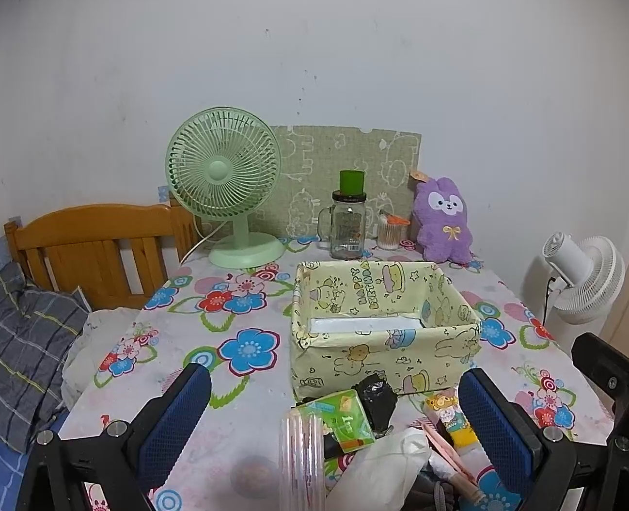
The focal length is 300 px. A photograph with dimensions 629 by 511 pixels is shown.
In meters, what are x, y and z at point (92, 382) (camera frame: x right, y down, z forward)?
(-0.307, 0.162, 0.295)

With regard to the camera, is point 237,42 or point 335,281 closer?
point 335,281

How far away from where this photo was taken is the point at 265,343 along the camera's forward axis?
0.40 metres

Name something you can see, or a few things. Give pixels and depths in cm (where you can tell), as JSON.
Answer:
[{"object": "yellow fabric box", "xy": [384, 325]}, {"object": "purple plush rabbit", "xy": [444, 221], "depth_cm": 63.1}]

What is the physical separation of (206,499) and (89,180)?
90.9 cm

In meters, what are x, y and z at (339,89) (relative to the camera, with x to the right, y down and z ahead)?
(0.055, -0.401, 0.637)

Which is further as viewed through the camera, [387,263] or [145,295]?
[145,295]

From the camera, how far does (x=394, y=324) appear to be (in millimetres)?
412

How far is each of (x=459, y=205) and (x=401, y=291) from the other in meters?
0.37

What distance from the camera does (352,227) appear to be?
626 mm

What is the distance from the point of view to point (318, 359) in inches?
10.47

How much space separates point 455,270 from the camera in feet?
1.99

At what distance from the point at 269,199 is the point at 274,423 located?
1.890 ft

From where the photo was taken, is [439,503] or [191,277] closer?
[439,503]

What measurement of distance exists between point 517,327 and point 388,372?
29.2 centimetres

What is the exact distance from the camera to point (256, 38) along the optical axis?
579 mm

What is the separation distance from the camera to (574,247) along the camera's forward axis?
59.0 cm

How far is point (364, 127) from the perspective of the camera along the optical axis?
26.56 inches
